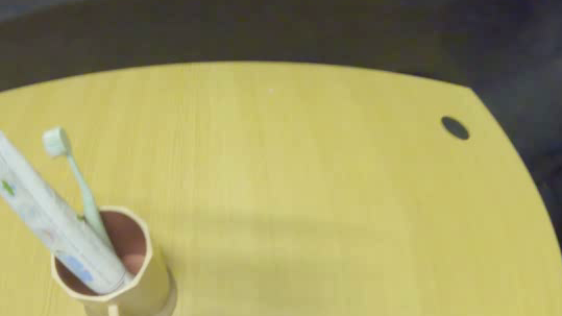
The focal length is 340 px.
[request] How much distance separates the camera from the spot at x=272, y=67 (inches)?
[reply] Maybe 21 inches.
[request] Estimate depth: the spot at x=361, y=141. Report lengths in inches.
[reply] Looks like 17 inches.
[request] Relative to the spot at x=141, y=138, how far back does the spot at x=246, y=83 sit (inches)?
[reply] I'd say 4 inches.
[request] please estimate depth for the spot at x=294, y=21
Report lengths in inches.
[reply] Roughly 18 inches from the viewpoint.
